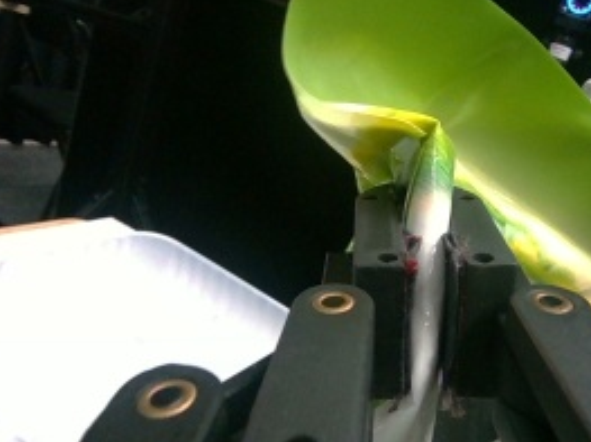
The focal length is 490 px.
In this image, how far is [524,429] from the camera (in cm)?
6.6

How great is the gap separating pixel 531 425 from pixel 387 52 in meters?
0.095

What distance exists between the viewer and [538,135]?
4.70 inches

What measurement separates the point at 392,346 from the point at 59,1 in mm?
1356

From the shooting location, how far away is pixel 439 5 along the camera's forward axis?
0.407 feet

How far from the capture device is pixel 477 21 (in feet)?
0.413

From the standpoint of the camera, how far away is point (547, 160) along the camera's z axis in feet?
0.395

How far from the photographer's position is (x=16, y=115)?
2.412 metres

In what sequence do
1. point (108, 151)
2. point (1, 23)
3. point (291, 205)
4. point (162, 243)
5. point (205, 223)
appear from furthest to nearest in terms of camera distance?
point (1, 23), point (108, 151), point (205, 223), point (291, 205), point (162, 243)

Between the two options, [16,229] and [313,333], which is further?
[16,229]

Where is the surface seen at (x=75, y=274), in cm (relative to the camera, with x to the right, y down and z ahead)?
(-15.4, 3.8, 37.4)

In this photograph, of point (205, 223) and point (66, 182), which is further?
point (66, 182)

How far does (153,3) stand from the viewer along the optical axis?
132.2 cm

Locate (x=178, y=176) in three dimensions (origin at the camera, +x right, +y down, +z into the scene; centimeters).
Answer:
(-32.6, -12.9, 145.4)

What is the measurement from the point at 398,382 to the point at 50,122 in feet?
5.719

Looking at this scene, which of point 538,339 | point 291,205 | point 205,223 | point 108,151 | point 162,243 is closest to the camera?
point 538,339

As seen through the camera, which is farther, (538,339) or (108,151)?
(108,151)

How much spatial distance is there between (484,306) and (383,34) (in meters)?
0.080

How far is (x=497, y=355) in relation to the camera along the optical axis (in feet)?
0.247

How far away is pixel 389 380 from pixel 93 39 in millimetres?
1531

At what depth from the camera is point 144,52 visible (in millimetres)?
1371

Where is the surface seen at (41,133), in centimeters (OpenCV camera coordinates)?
(-120.7, -42.5, 254.0)

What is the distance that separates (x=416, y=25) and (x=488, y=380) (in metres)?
0.091
